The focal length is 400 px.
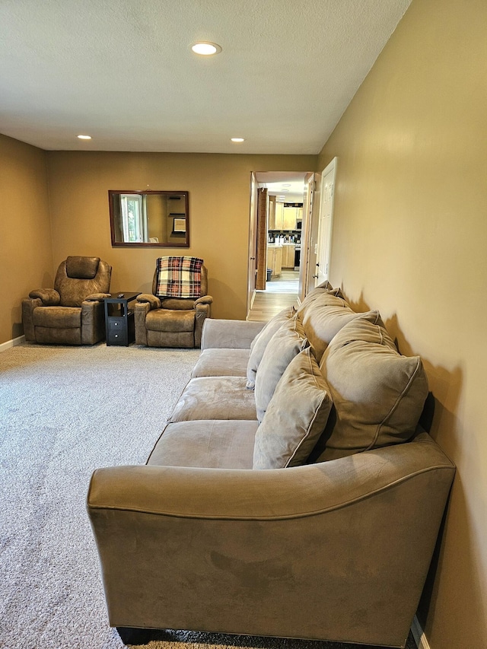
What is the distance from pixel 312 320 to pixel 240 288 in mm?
3455

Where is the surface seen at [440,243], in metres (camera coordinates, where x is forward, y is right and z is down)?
(1.30, 0.65, -0.27)

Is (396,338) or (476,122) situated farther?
(396,338)

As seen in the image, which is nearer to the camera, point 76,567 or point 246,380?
point 76,567

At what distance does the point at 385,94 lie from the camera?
2.04 metres

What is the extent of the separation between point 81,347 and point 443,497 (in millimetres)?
4475

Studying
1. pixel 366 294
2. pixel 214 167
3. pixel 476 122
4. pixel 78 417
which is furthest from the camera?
pixel 214 167

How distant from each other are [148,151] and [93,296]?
206cm

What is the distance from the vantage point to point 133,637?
1327 mm

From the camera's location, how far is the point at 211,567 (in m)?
1.16

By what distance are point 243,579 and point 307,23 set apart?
2.36 meters

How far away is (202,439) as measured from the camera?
170 cm

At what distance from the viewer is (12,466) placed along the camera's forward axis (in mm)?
2316

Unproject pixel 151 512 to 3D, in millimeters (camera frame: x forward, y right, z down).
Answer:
(1109, -259, 526)

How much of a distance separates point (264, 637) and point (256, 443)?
63 centimetres

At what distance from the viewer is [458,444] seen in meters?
1.13

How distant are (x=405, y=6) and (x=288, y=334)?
154 cm

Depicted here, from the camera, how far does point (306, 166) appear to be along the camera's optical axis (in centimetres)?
529

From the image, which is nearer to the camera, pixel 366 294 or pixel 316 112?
pixel 366 294

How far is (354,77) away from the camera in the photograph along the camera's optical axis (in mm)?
2539

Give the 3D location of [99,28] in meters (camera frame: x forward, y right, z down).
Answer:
(2.02, -0.73, -1.51)

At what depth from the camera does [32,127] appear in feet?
13.3

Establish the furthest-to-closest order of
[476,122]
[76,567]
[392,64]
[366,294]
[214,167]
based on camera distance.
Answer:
[214,167] → [366,294] → [392,64] → [76,567] → [476,122]
